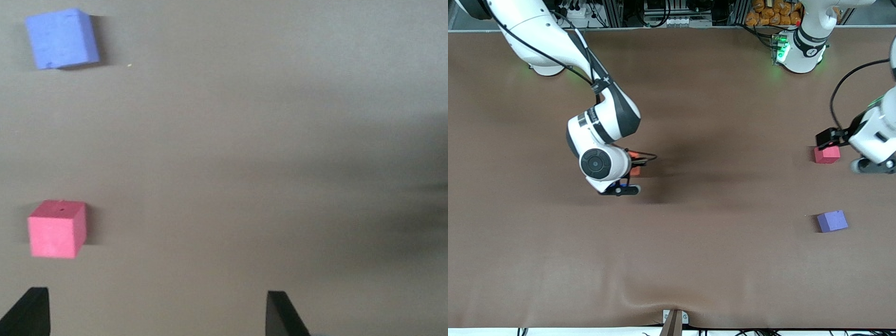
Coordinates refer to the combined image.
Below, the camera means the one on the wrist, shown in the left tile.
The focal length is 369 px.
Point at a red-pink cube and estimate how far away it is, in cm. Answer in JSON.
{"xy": [57, 230], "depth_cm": 48.8}
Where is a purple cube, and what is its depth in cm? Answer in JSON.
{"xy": [62, 39], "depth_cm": 41.8}
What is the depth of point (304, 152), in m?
0.51
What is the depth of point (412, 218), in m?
0.54
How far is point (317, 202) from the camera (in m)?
0.54
